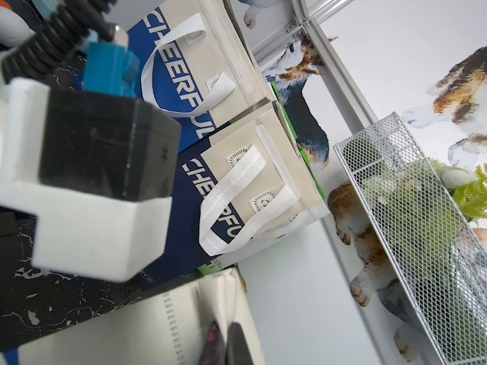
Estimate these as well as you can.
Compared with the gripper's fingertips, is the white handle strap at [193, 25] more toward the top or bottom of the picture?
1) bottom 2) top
2
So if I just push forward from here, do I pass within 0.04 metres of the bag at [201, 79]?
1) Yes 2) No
2
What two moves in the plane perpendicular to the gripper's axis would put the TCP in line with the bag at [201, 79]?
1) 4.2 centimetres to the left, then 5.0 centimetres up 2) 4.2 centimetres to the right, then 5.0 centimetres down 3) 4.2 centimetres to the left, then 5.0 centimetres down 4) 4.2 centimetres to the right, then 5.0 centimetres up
1
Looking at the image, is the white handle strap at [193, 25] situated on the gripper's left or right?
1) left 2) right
1
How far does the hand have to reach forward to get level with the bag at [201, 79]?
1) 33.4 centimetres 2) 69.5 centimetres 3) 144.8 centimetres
1
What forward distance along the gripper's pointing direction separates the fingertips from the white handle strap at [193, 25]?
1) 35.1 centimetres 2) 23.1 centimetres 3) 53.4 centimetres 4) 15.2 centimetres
1
